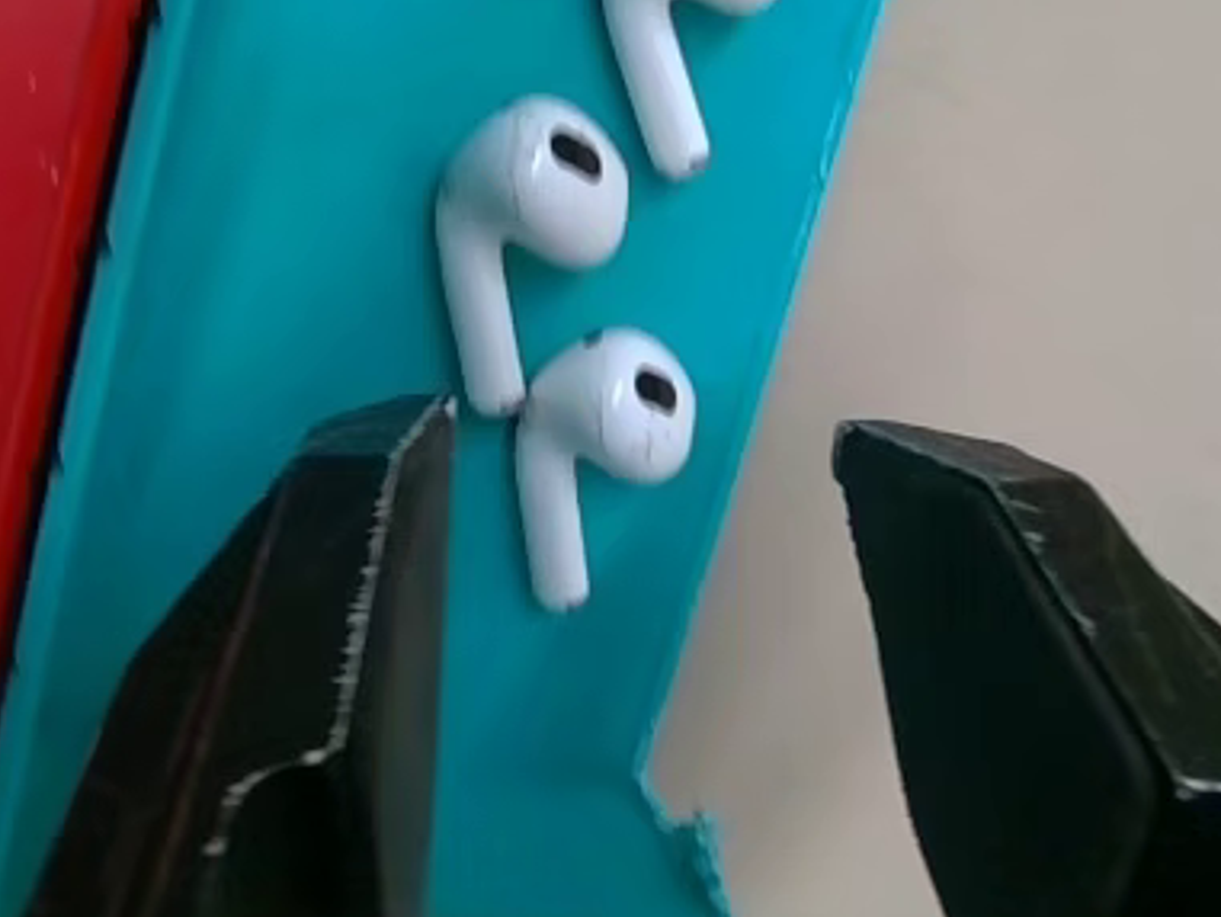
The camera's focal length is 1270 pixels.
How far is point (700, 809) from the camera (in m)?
0.150
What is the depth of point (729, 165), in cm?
13.2
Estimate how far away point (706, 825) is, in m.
0.134
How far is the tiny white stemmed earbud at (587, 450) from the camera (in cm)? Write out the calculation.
Actual size ≈ 2.4 cm
Endpoints: (525, 537), (662, 347)
Size in pixels = √((662 − 525)² + (537 − 347)²) = 234 px
Depth = focal length × actual size / size in pixels = 1270 × 2.4 / 234 = 13.0 cm
